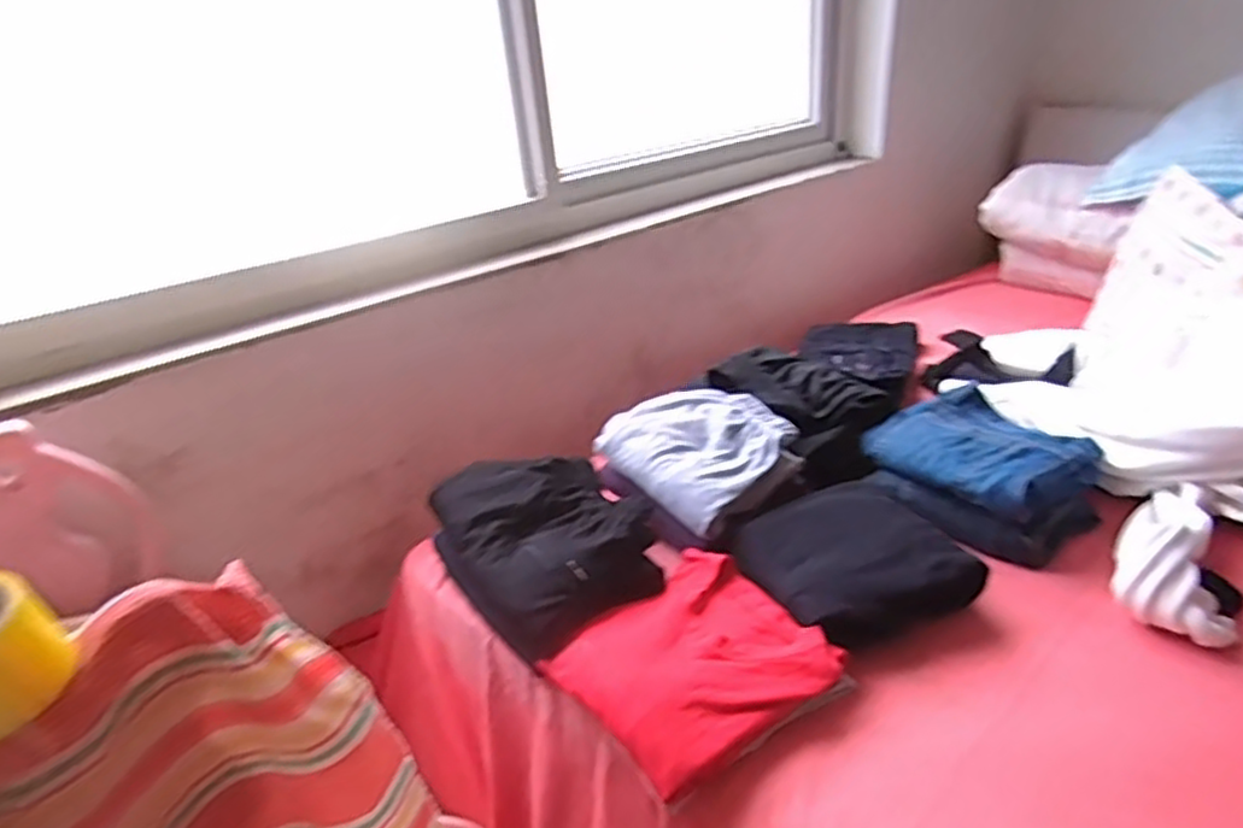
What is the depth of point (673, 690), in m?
0.759
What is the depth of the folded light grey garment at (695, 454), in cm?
100.6
